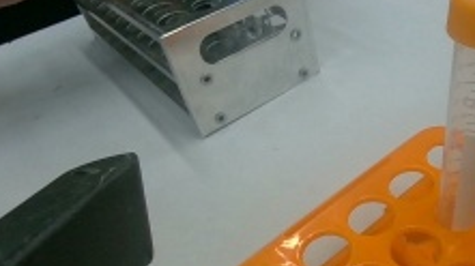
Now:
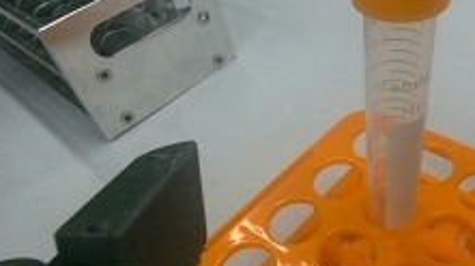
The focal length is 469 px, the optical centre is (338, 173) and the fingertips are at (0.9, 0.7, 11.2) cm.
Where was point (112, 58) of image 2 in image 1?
[215, 65]
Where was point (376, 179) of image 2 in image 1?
[447, 186]
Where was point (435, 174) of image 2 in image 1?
out of view
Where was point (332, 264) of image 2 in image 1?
[399, 257]
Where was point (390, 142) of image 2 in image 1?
[464, 153]
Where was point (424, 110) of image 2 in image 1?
out of view
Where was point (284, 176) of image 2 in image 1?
[363, 178]
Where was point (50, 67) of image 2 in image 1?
[162, 69]
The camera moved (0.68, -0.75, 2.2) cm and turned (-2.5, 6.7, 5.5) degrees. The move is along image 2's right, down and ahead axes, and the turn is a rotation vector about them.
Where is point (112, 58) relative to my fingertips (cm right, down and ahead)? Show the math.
Match in image 1: (215, 65)
Lens distortion: small
Corrected for the turn = (215, 65) rotated by (2.5, -6.7, -5.5) degrees = (141, 54)
Disparity in x = 141 - 112 = 29 px
Pixels from centre = 141 - 338 = -197 px
Depth = (focal length × move right - pixels from centre × move ahead) / disparity = (469 × 0.68 - (-197) × 2.2) / 29 = (318.92 - (-433.4)) / 29 = 752.32 / 29 = 25.9 cm
Right of the camera = (x - centre x) × depth / focal length = (112 - 338) × 25.9 / 469 = -12.5 cm
Down from the camera = (y - centre y) × depth / focal length = (58 - 173) × 25.9 / 469 = -6.4 cm
Offset = (right, down, depth) - fingertips = (-12.5, -6.4, 25.9) - (0.9, 0.7, 11.2) = (-13.4, -7.1, 14.7) cm
If I closed now, would that point be between the fingertips? no
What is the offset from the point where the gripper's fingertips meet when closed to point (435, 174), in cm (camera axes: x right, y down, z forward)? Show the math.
Match in image 1: out of view, so can't triangulate
Depth ≈ 16.9 cm
Right of the camera = (x - centre x) × depth / focal length = (435 - 338) × 16.9 / 469 = 3.5 cm
Down from the camera = (y - centre y) × depth / focal length = (174 - 173) × 16.9 / 469 = 0.0 cm
Offset = (right, down, depth) - fingertips = (3.5, 0.0, 16.9) - (0.9, 0.7, 11.2) = (2.6, -0.7, 5.7) cm
If I closed now, would that point be between the fingertips? no
